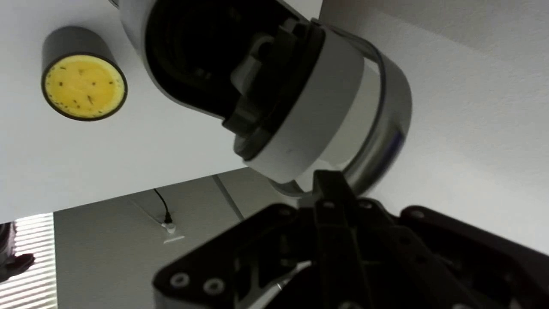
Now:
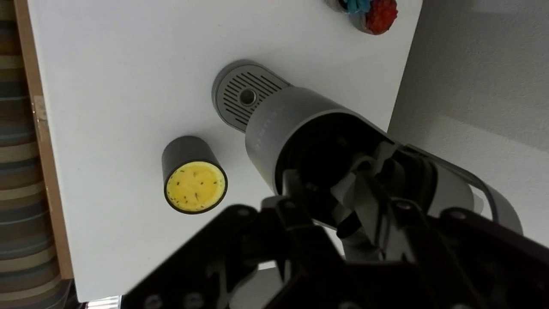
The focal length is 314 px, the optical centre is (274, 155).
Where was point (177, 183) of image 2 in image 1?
[60, 83]
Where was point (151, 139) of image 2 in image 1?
[20, 30]
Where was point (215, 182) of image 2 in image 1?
[111, 82]
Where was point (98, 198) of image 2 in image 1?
out of view
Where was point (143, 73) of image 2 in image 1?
out of view
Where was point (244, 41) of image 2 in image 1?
out of view
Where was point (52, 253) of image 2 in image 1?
out of view
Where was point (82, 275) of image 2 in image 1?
out of view
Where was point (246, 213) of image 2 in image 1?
on the gripper
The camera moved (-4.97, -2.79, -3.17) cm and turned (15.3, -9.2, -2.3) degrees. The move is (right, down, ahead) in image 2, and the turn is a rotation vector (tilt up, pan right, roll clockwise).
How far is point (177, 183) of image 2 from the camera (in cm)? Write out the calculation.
Match in image 1: (60, 83)
Lens distortion: small
Without the rotation = (60, 83) rotated by (-15.3, 9.2, 2.3) degrees = (133, 164)
Shift in x = 133 - 177 = -44 px
Pixels from centre = 133 - 274 = -141 px
Depth = (focal length × move right - pixels from centre × move ahead) / shift = (314 × (-4.97) - (-141) × (-3.17)) / (-44) = (-1560.58 - 446.97) / (-44) = -2007.55 / (-44) = 45.6 cm
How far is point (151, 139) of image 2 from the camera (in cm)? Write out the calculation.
Match in image 1: (20, 30)
Lens distortion: small
Without the rotation = (20, 30) rotated by (-15.3, 9.2, 2.3) degrees = (110, 120)
Shift in x = 110 - 151 = -41 px
Pixels from centre = 110 - 274 = -164 px
Depth = (focal length × move right - pixels from centre × move ahead) / shift = (314 × (-4.97) - (-164) × (-3.17)) / (-41) = (-1560.58 - 519.88) / (-41) = -2080.46 / (-41) = 50.7 cm
